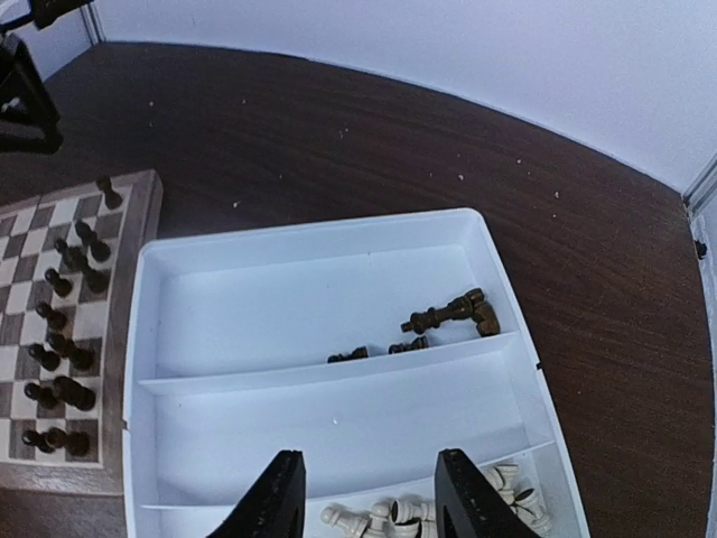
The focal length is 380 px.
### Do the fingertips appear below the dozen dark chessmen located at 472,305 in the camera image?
Yes.

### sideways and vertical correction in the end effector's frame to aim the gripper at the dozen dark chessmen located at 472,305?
Right: 7.8 centimeters / down: 4.9 centimeters.

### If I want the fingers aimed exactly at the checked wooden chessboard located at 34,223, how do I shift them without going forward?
Left: 33.2 centimeters / up: 1.4 centimeters.

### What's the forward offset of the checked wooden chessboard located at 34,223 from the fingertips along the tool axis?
20.9 centimeters.

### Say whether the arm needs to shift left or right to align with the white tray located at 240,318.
Left.

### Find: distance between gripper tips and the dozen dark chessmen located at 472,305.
19.9 centimeters.

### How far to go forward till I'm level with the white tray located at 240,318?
17.0 centimeters.

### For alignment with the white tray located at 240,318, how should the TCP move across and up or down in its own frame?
Left: 9.4 centimeters / down: 5.8 centimeters.

